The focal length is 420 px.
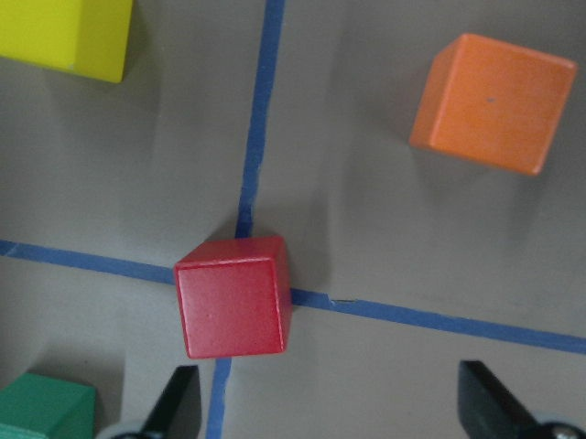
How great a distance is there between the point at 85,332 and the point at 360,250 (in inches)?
6.99

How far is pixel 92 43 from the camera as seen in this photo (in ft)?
0.650

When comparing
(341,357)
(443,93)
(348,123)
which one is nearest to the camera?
(443,93)

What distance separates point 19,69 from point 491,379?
276mm

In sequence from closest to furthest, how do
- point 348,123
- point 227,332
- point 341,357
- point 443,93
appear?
point 443,93 → point 227,332 → point 348,123 → point 341,357

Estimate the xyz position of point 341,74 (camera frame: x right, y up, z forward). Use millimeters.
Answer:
(23, 76, 227)

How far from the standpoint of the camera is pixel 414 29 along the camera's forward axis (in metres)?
0.220

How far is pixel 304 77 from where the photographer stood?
229 mm

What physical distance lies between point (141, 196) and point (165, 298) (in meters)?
0.063

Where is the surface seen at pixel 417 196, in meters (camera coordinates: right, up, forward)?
(0.066, 0.011, 0.235)

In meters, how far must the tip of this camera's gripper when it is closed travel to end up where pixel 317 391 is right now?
0.111

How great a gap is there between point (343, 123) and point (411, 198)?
0.184 ft

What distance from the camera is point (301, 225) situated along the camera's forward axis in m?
0.243

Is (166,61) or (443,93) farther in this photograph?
(166,61)

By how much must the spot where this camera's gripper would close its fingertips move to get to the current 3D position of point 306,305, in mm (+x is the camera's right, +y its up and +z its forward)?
(-6, 7, 91)

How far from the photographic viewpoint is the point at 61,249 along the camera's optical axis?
255 mm

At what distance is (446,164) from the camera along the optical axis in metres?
0.231

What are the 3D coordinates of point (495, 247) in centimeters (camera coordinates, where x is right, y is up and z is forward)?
(11.1, -1.7, 23.7)

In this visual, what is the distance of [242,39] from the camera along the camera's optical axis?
0.227m

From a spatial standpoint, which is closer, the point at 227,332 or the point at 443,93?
the point at 443,93

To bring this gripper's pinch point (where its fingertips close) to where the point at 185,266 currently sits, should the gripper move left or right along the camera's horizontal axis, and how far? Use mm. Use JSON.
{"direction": "left", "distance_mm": 64}

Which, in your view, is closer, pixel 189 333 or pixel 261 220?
pixel 189 333

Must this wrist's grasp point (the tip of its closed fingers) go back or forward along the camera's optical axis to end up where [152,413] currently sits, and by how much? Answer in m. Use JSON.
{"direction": "back", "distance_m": 0.045}

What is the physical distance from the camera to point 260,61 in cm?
22.9

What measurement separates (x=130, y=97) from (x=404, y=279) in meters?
0.186

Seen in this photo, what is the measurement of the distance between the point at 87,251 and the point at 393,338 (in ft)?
0.623

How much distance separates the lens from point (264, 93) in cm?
23.2
